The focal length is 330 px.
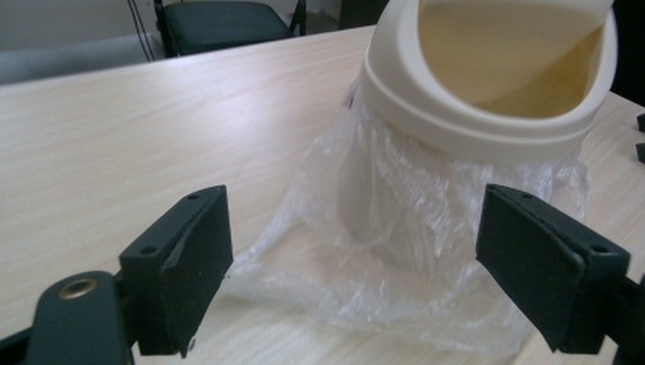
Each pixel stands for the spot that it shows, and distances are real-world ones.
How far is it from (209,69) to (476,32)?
345 mm

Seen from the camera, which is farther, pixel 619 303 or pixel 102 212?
pixel 102 212

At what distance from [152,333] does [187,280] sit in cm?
1.2

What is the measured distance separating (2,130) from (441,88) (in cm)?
38.7

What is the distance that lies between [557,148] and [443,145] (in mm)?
54

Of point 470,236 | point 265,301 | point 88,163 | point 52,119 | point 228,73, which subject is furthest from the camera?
point 228,73

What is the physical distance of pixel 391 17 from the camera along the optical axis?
6.70 inches

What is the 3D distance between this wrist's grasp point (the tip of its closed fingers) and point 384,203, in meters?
0.078

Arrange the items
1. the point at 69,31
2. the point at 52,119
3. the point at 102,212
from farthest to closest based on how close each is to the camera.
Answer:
the point at 69,31, the point at 52,119, the point at 102,212

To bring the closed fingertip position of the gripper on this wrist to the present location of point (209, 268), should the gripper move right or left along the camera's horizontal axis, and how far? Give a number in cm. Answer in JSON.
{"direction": "left", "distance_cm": 3.8}

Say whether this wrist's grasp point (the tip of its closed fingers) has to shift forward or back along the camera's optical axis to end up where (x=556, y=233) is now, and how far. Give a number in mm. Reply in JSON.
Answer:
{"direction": "back", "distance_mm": 44}

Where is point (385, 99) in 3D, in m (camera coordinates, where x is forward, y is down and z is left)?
(0.174, -0.044, -0.033)

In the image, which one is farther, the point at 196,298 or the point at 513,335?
the point at 513,335

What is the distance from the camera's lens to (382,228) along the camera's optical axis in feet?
0.622

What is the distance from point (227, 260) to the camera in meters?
0.095

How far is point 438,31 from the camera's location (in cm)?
17.1

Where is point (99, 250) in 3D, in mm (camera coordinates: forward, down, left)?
(235, 48, 160)

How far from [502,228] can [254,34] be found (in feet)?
3.535

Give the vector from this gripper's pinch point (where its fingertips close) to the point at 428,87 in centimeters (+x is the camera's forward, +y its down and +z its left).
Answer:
(4.3, -5.3, -4.1)

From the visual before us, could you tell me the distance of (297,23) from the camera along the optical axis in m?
1.135

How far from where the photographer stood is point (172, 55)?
0.955 m

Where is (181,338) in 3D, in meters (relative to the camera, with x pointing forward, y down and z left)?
(0.068, 0.032, 0.029)

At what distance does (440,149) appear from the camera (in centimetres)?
16.6

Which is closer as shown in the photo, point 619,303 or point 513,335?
point 619,303

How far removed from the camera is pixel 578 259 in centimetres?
6.3

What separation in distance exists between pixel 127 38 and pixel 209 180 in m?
1.600

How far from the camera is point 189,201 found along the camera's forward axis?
0.282 feet
